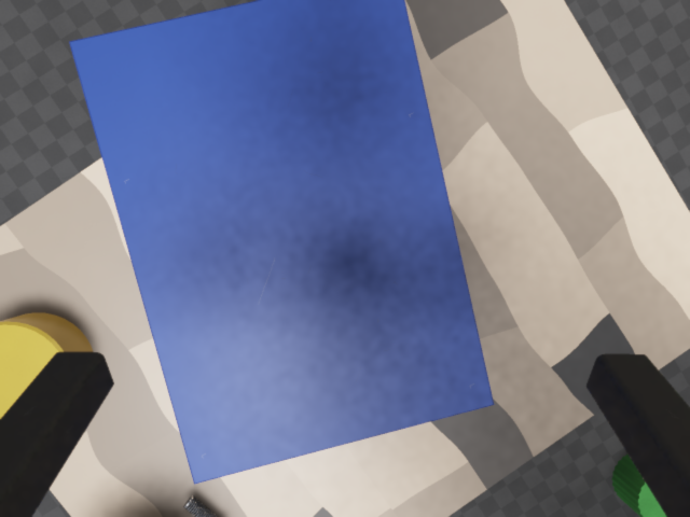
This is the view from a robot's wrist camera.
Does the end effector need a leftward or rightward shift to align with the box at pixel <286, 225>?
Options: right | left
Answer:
left
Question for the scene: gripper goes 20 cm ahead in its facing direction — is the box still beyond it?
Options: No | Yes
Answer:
No
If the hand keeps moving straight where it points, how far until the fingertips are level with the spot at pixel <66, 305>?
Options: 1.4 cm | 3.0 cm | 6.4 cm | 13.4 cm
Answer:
13.4 cm
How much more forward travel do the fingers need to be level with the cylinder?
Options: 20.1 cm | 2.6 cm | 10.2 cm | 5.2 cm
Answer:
10.2 cm
